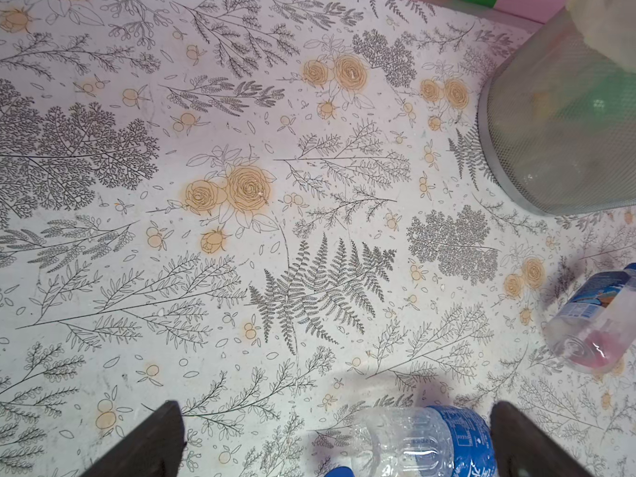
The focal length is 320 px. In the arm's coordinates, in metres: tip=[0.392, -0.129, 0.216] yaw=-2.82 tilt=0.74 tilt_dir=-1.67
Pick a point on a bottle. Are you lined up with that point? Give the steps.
Bottle: pixel (595, 326)
Where the gripper would land if lowered vertically: (263, 340)
Error right in the image ≈ 0.363 m
Error up in the image ≈ 0.002 m
Image right, in the arm's axes = (cos(yaw), sin(yaw)) = (cos(-2.82), sin(-2.82)) = (-0.949, -0.316)
Image up, in the arm's axes = (-sin(yaw), cos(yaw)) = (0.316, -0.949)
Move = error right × image right + error up × image up = 0.363 × (-0.949, -0.316) + 0.002 × (0.316, -0.949) = (-0.344, -0.117) m
New position = tip + move = (0.392, -0.129) + (-0.344, -0.117) = (0.048, -0.246) m
Length of the move = √((-0.344)² + (-0.117)²) = 0.363 m
Lined up (within 0.02 m)? 0.363 ≥ 0.02, so no
